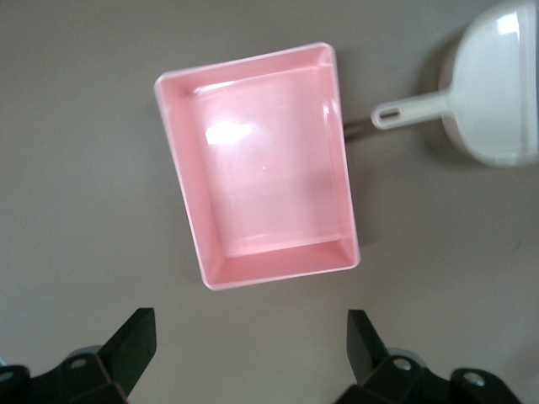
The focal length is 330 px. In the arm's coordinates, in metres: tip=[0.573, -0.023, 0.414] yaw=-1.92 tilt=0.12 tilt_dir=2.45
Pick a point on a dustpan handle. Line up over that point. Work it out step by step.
Dustpan handle: at (408, 111)
Going straight down, the gripper lands at: (275, 194)
Gap right in the picture ≈ 0.197 m
Gap up in the picture ≈ 0.130 m
Picture right, in the arm's axes = (cos(yaw), sin(yaw)) = (cos(-1.92), sin(-1.92)) = (-0.342, -0.940)
Picture up, in the arm's axes = (-sin(yaw), cos(yaw)) = (0.940, -0.342)
Move = gap right × picture right + gap up × picture up = 0.197 × (-0.342, -0.940) + 0.130 × (0.940, -0.342) = (0.055, -0.230) m
Goal = tip + move = (0.573, -0.023) + (0.055, -0.230) = (0.628, -0.253) m
Length of the move = √(0.055² + (-0.230)²) = 0.236 m
Already lined up (within 0.02 m)? 0.236 ≥ 0.02, so no
